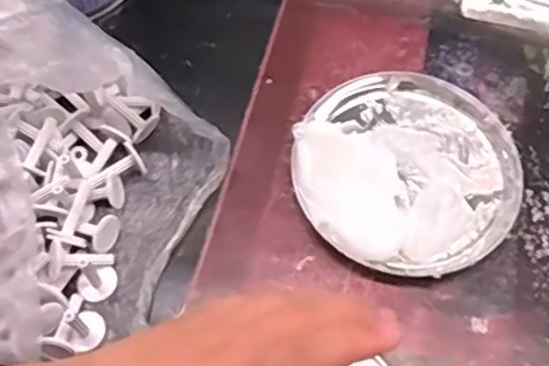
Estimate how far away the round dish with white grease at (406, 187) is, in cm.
37.8
